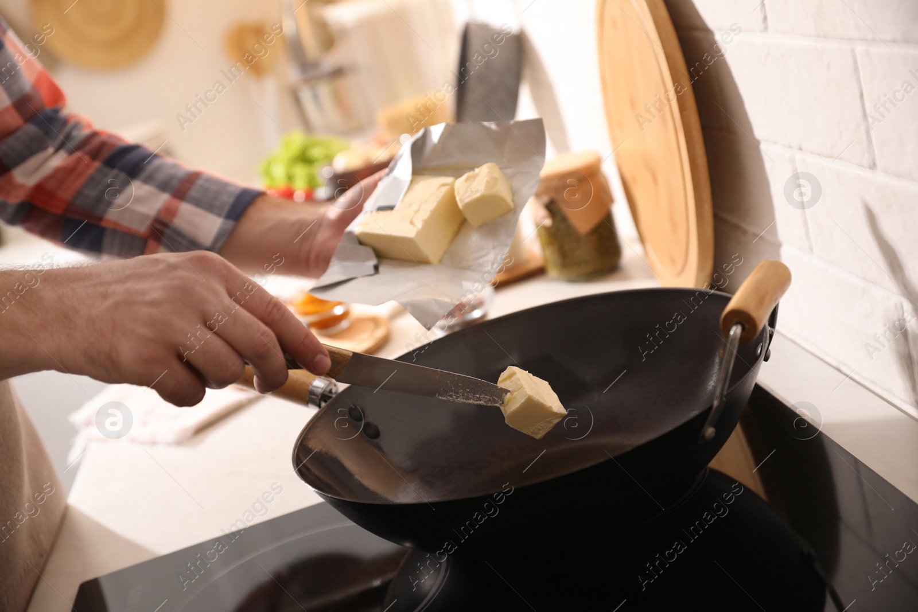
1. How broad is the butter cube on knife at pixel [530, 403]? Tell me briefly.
About 4cm, judging by the image.
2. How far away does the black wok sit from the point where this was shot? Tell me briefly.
It's roughly 73cm from the lens.
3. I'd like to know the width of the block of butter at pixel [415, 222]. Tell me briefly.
I'd say 7cm.
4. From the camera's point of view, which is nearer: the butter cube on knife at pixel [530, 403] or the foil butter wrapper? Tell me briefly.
The butter cube on knife, I think.
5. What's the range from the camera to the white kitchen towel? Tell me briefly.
The camera is 96cm from the white kitchen towel.
